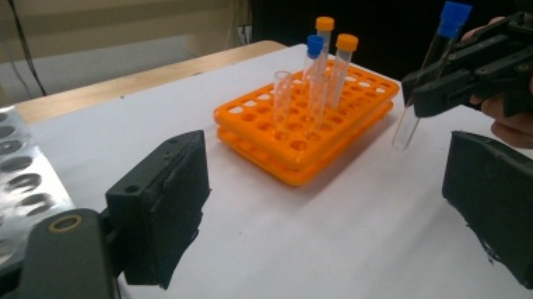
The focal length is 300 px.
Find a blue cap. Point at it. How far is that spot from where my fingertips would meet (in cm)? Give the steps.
Where the fingertips would meet: pixel (321, 147), depth: about 11.2 cm
Blue cap: pixel (456, 11), depth: about 19.4 cm
Forward = object depth - fingertip depth = 19.4 - 11.2 = 8.2 cm
Right of the fingertips: about 9.4 cm
Down from the fingertips: about -8.6 cm
Straight-line distance = sqrt(forward^2 + right^2 + down^2) = sqrt(8.2^2 + 9.4^2 + (-8.6)^2) = 15.2 cm
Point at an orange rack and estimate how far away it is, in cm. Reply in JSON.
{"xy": [294, 152], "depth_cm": 28.4}
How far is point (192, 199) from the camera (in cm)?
8.4
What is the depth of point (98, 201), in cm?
27.3
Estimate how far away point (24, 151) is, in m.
0.21
